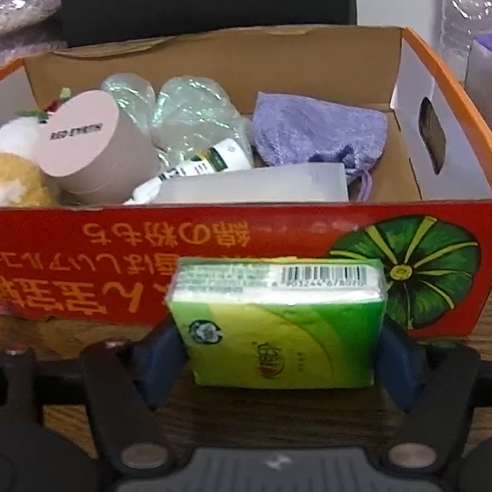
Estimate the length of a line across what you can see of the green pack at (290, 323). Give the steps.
Physical size ≈ 5.7 cm
Endpoints: (175, 323), (381, 324)
Apparent size = sqrt((381 - 175)^2 + (324 - 323)^2) = 206 px
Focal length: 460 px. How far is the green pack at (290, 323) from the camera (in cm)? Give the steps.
Distance = focal length * physical size / apparent size = 460 * 5.7 / 206 = 12.7 cm
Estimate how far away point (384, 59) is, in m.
0.322
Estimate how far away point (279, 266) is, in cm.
13.1
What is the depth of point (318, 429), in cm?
14.6
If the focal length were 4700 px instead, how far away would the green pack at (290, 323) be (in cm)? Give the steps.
Distance = focal length * physical size / apparent size = 4700 * 5.7 / 206 = 130.0 cm
